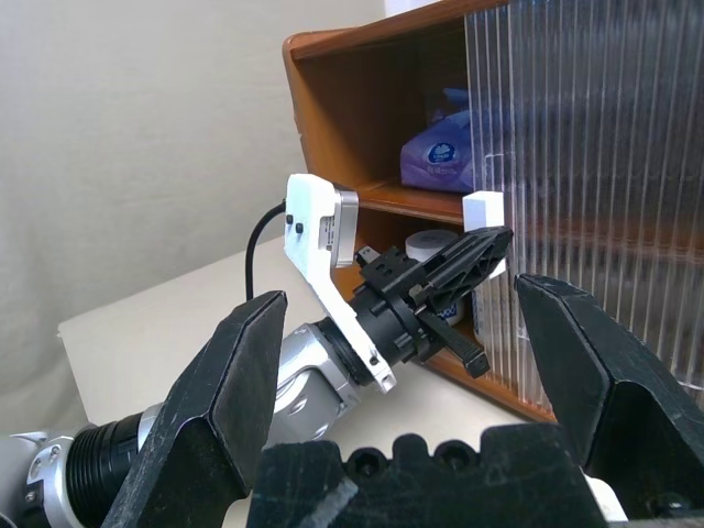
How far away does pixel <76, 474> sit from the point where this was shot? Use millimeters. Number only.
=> 230
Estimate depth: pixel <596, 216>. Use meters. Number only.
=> 0.257
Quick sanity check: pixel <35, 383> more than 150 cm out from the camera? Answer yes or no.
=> No.
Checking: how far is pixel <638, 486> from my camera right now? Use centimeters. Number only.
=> 6.6
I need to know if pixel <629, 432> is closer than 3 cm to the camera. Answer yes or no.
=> No.
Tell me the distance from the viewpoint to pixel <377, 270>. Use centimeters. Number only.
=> 27.1
